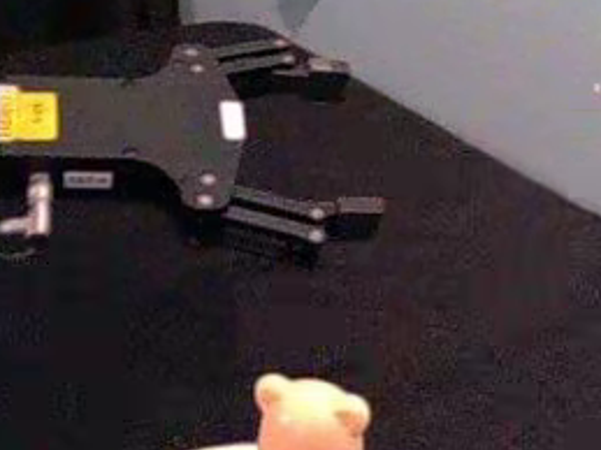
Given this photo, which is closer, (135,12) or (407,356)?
(407,356)

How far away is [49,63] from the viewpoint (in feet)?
2.482

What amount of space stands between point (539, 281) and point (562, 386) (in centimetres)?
8.6

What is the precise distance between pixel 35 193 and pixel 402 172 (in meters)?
0.330

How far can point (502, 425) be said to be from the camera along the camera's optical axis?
408 mm

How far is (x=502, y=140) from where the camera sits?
63.5cm

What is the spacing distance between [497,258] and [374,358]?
119mm

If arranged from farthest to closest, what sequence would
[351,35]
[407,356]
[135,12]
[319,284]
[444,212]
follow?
[135,12], [351,35], [444,212], [319,284], [407,356]

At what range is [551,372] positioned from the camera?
43.9cm

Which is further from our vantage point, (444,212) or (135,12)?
(135,12)

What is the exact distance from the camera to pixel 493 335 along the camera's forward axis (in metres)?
0.463

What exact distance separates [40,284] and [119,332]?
0.062 meters

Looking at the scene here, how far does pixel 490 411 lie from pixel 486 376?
0.024 metres

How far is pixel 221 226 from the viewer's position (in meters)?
0.335

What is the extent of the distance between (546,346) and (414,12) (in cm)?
31.5

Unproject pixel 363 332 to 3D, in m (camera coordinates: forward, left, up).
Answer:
(0.461, -0.031, -0.054)

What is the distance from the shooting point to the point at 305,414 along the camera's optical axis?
0.144 meters

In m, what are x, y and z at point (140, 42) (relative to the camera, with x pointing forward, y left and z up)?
(0.807, 0.143, 0.163)

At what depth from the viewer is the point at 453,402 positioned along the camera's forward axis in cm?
41.9

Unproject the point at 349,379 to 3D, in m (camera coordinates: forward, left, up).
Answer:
(0.431, -0.022, -0.072)

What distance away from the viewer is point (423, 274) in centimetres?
50.8

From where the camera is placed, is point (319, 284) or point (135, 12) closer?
point (319, 284)

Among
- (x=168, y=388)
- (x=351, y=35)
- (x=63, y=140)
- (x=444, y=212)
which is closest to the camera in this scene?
(x=63, y=140)
